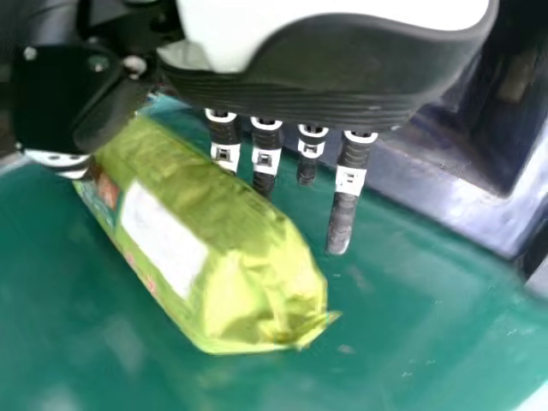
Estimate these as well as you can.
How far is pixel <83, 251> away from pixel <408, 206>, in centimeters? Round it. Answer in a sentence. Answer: It comes to 22 cm.
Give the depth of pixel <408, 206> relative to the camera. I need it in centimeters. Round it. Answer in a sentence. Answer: I'd say 23 cm.
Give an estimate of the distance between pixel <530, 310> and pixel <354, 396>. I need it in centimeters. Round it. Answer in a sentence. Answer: It comes to 16 cm.
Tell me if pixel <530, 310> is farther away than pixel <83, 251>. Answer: yes
